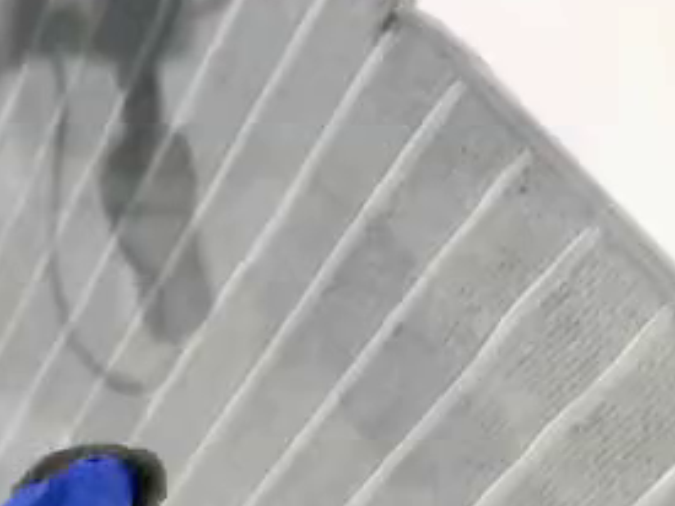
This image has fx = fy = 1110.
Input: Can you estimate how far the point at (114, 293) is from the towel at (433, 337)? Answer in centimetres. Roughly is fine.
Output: Approx. 13 centimetres.
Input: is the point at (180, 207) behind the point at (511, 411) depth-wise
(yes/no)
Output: Yes.
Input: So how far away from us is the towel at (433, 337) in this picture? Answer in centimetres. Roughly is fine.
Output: Approx. 29 centimetres.
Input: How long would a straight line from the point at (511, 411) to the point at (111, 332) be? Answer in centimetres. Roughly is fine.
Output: Approx. 16 centimetres.
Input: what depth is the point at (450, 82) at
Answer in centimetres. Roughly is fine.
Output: Approx. 29 centimetres.
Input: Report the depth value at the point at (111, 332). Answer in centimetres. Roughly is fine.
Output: Approx. 38 centimetres.
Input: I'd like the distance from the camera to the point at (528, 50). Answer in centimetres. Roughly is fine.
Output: Approx. 27 centimetres.
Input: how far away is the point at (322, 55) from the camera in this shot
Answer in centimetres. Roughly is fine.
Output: Approx. 31 centimetres.
